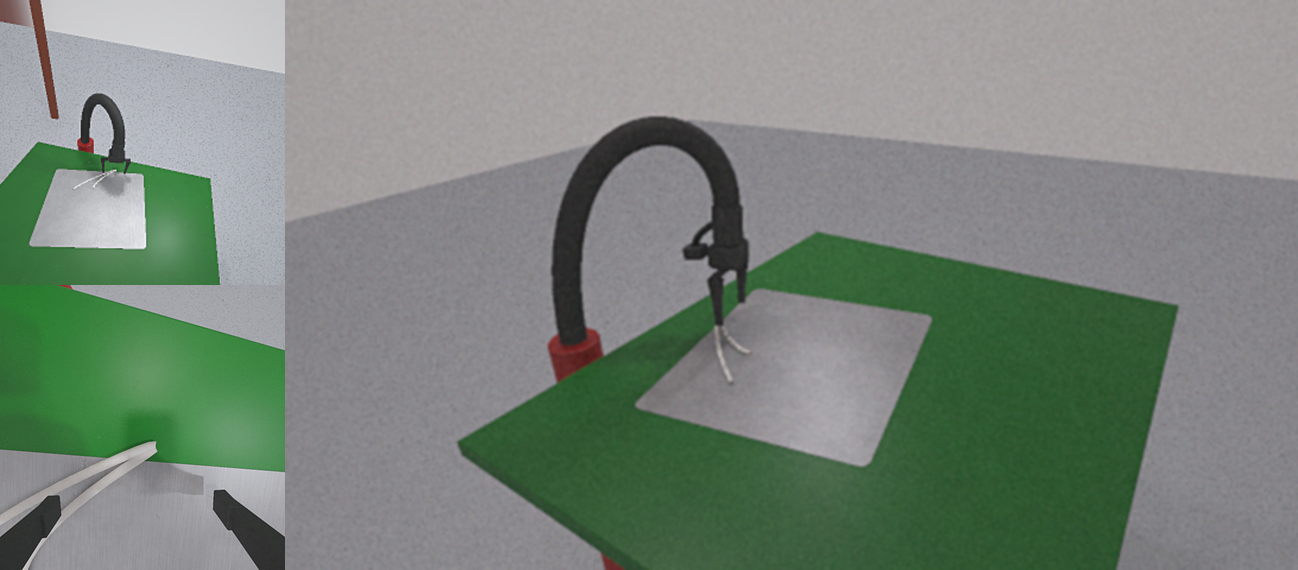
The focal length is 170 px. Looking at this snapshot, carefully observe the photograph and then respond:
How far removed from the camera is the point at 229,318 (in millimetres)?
770

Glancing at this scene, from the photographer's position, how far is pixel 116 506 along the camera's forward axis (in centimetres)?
13.2

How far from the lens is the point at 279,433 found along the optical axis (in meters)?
0.12

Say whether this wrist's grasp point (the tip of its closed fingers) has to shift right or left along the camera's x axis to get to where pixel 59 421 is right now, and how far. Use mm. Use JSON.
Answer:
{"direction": "left", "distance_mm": 58}

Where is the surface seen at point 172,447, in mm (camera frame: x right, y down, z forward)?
(22, 15, 127)

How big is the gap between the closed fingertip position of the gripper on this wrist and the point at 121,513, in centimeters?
3.2

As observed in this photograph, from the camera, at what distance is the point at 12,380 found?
0.12 m

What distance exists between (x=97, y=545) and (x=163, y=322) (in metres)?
0.17

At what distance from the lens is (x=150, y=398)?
0.12 meters

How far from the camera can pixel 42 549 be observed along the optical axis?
0.455ft

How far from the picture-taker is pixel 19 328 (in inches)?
4.72

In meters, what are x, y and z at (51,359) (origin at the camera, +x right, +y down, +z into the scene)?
(-0.063, -0.047, 0.122)

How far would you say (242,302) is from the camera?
2.500ft

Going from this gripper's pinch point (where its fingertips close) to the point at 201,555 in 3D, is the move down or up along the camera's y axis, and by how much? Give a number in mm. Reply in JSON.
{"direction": "down", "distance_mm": 51}

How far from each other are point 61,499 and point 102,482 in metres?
0.04

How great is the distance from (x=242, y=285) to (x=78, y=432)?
1.00 m

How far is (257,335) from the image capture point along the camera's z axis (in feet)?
2.54

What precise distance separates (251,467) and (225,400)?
0.175ft

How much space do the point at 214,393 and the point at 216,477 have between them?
6.1 centimetres

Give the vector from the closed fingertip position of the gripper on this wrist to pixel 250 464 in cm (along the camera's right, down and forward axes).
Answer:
(8.1, -2.1, 1.6)

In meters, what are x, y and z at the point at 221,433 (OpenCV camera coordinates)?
(0.056, 0.004, 0.124)

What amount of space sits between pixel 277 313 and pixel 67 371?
1.02 metres
